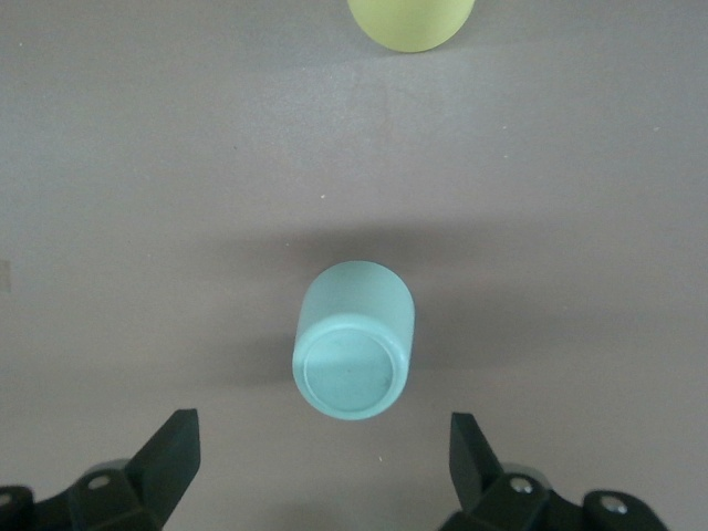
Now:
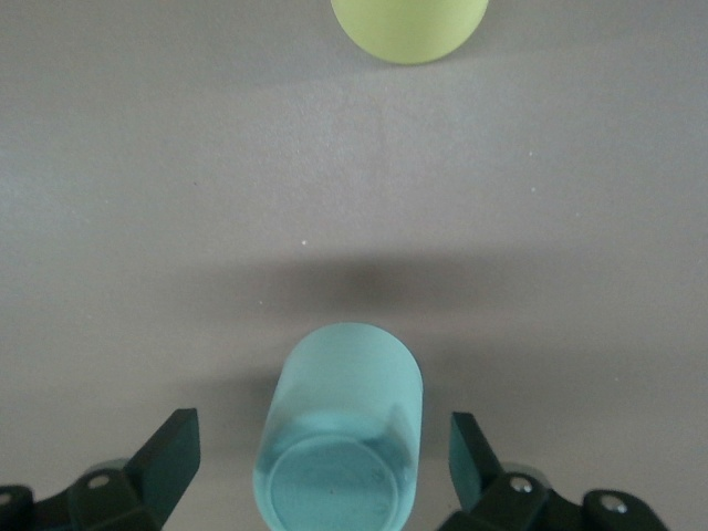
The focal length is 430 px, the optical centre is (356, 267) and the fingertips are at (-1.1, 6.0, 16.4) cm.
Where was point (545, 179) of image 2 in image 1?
[515, 148]
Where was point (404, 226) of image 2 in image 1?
[403, 184]
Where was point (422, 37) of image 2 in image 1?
[420, 29]
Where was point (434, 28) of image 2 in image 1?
[430, 21]
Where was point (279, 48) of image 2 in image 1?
[304, 36]
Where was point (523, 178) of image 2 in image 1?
[497, 147]
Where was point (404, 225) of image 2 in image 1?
[402, 183]
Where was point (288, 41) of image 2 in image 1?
[311, 30]
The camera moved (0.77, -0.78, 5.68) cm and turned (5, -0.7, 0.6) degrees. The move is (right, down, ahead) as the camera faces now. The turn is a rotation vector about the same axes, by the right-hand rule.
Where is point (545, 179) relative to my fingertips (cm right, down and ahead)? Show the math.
Same point in image 1: (515, 148)
Lens distortion: small
With the camera's turn undone = (515, 148) rotated by (-5, 0.7, -0.6) degrees = (517, 185)
Disparity in x = 517 - 545 = -28 px
Pixels from centre = 517 - 356 = 161 px
Depth = (focal length * move right - pixels from centre * move ahead) / disparity = (430 * 0.77 - 161 * 5.68) / (-28) = (331.1 - 914.48) / (-28) = -583.38 / (-28) = 20.8 cm
Right of the camera = (x - centre x) * depth / focal length = (545 - 356) * 20.8 / 430 = 9.1 cm
Down from the camera = (y - centre y) * depth / focal length = (179 - 267) * 20.8 / 430 = -4.3 cm
From the fingertips = (right, down, depth) - fingertips = (9.1, -4.3, 20.8) - (-1.1, 6.0, 16.4) = (10.2, -10.3, 4.4) cm
Between the fingers? no
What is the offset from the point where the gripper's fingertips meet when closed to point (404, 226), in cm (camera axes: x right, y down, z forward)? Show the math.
Same point in image 1: (403, 184)
Lens distortion: small
With the camera's turn undone = (403, 184) rotated by (-5, 0.7, -0.6) degrees = (407, 222)
Disparity in y = 222 - 226 = -4 px, too small to triangulate
Depth ~ 21.0 cm
Right of the camera = (x - centre x) * depth / focal length = (404 - 356) * 21.0 / 430 = 2.3 cm
Down from the camera = (y - centre y) * depth / focal length = (226 - 267) * 21.0 / 430 = -2.0 cm
From the fingertips = (right, down, depth) - fingertips = (2.3, -2.0, 21.0) - (-1.1, 6.0, 16.4) = (3.4, -8.0, 4.6) cm
Between the fingers? no
